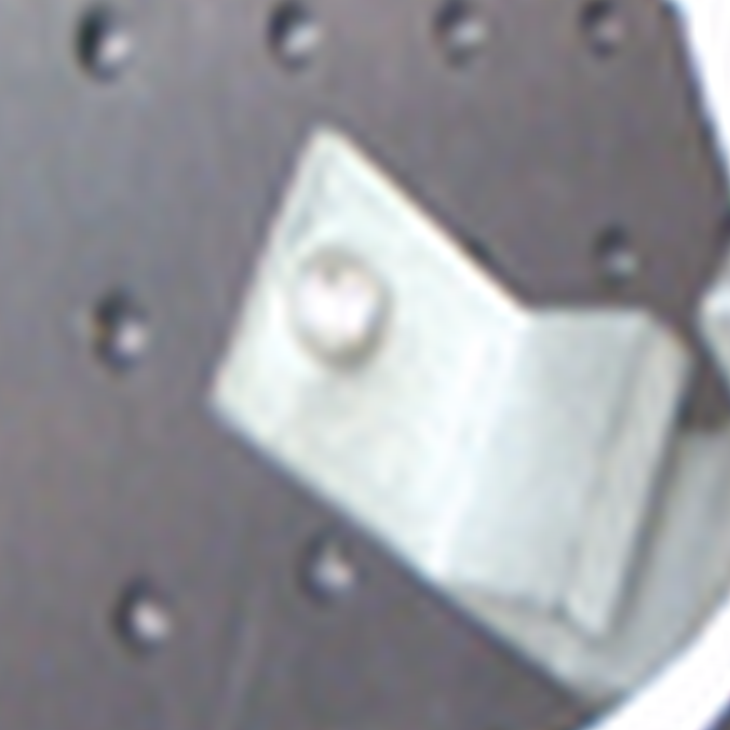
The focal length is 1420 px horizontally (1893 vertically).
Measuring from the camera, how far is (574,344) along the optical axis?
179mm

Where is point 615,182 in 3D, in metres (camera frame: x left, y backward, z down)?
(-0.036, -0.200, -0.020)

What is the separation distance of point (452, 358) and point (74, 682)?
58 millimetres

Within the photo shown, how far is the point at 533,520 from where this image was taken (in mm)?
172

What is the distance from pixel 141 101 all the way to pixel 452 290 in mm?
46

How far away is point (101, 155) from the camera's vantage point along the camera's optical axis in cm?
15.9

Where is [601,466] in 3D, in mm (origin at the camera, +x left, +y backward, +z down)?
(-28, -167, 9)

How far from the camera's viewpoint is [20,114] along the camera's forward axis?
0.153 metres

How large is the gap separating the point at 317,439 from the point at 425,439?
16mm

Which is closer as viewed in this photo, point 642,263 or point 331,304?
point 331,304

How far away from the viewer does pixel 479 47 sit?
187 mm

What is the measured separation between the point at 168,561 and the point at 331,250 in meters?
0.034

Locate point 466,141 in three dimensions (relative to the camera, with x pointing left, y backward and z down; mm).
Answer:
(-13, -186, -22)

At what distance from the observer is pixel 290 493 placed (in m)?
0.173

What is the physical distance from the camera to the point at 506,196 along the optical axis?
19.0 cm

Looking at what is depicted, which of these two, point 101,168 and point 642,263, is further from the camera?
point 642,263

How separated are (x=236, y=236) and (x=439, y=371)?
3.1cm

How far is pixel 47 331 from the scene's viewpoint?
15.6 cm

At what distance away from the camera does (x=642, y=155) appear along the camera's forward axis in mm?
202

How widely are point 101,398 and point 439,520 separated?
48 millimetres

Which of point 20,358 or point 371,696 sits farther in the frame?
point 371,696
